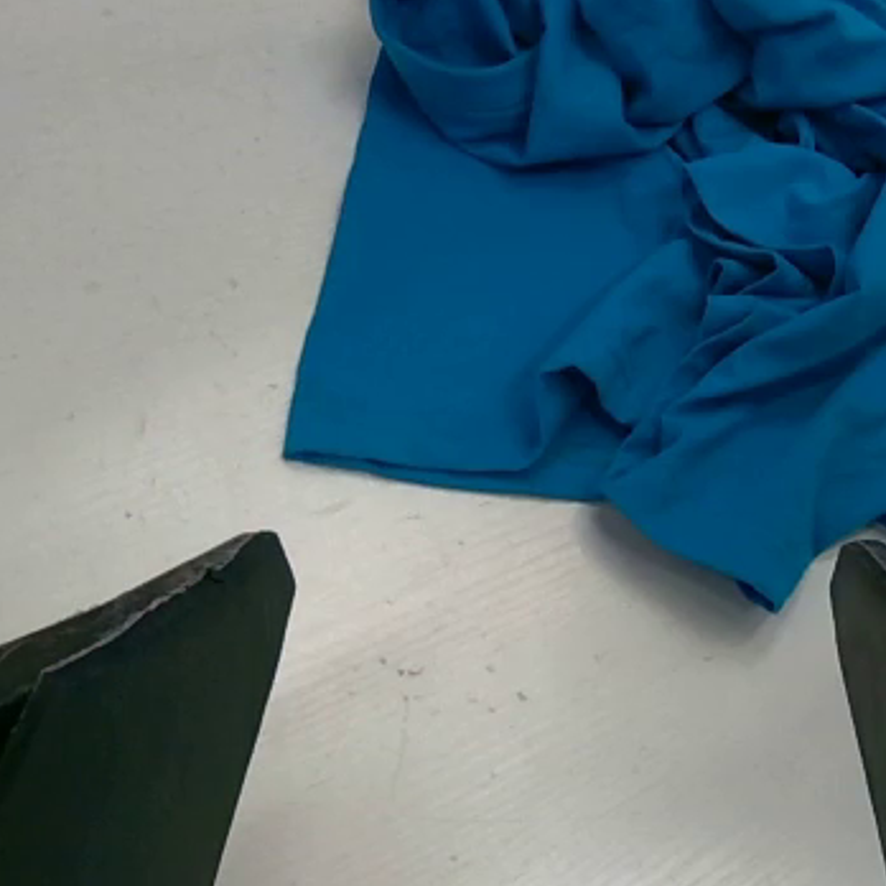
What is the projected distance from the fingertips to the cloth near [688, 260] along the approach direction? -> around 190 mm
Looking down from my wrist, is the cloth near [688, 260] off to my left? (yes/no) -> no
